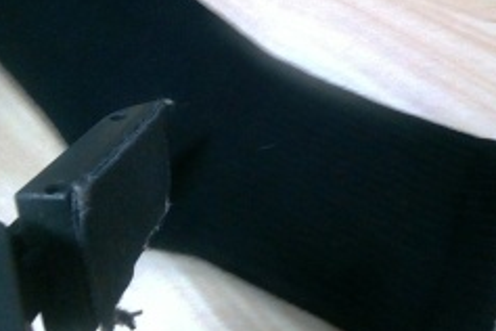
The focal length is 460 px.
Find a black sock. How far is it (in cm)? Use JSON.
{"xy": [344, 200], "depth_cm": 15.2}
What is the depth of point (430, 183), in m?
0.153
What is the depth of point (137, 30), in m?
0.200
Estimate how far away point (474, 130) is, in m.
0.173
